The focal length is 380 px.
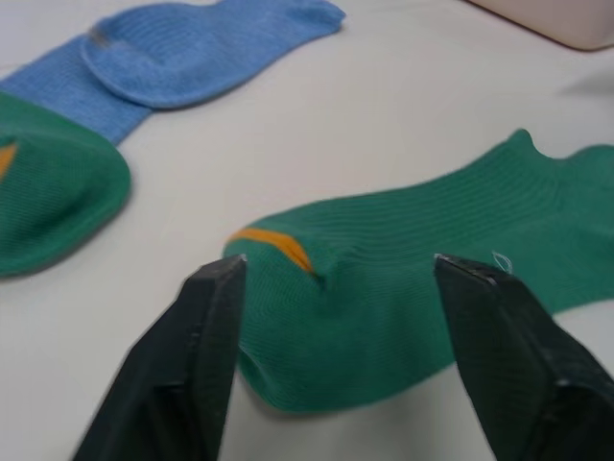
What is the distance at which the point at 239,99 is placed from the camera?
0.669 ft

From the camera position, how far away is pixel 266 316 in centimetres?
9.9

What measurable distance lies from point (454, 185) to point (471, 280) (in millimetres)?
109

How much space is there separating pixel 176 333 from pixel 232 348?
0.02 meters

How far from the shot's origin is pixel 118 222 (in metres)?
0.14

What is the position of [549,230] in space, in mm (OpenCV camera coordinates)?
(103, 1, 160)

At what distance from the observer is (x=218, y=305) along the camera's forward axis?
0.224 feet

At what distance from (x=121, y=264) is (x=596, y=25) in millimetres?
409

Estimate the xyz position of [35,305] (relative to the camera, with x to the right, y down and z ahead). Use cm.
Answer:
(-8.0, 2.3, 11.1)

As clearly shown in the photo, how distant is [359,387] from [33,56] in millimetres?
231

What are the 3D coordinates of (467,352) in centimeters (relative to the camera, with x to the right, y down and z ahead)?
(3.3, 2.5, 7.7)

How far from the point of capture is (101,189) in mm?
139

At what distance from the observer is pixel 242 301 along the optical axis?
0.09m

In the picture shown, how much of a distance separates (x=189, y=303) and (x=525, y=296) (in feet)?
0.19

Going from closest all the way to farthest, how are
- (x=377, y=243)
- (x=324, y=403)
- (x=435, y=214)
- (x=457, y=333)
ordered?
1. (x=457, y=333)
2. (x=324, y=403)
3. (x=377, y=243)
4. (x=435, y=214)

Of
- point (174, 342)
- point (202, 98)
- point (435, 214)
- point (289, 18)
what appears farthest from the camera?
point (289, 18)

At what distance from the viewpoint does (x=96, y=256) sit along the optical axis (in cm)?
12.5

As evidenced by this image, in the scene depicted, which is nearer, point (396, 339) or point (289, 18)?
point (396, 339)

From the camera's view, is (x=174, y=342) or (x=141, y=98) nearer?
(x=174, y=342)

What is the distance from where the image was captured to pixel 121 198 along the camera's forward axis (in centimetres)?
14.2

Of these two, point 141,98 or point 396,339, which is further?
point 141,98

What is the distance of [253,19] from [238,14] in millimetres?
11

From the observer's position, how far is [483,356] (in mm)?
70
